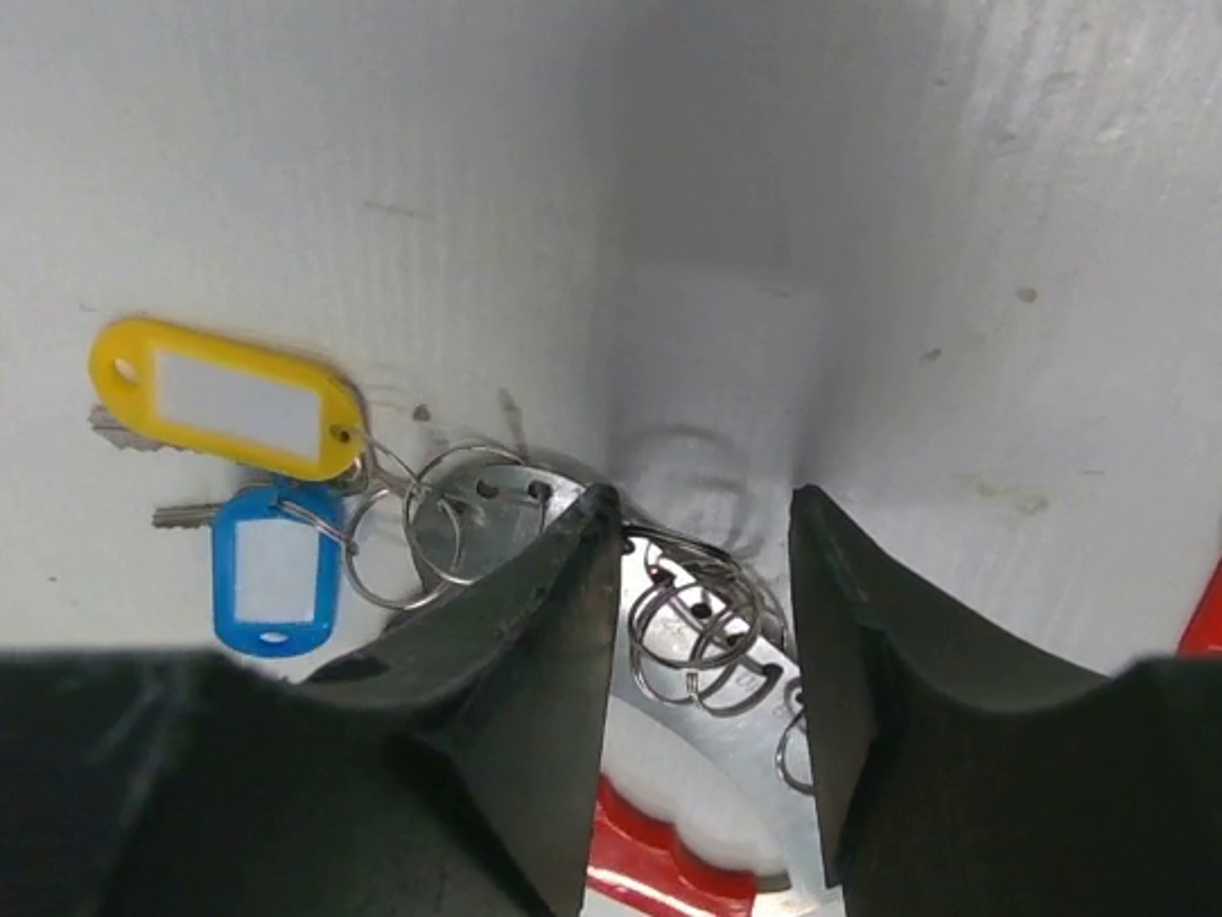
1. To keep the yellow-tagged key at (256, 405) in the shot while discarding one half, right or left, which half goes?
Right
2. Could the gripper sweep through the whole right half of the photo and hit the blue tag at (276, 568)?
No
3. After turning the picture upside down, would the yellow-tagged key at (256, 405) end up nearer the bottom edge than the blue tag at (276, 568)?
Yes
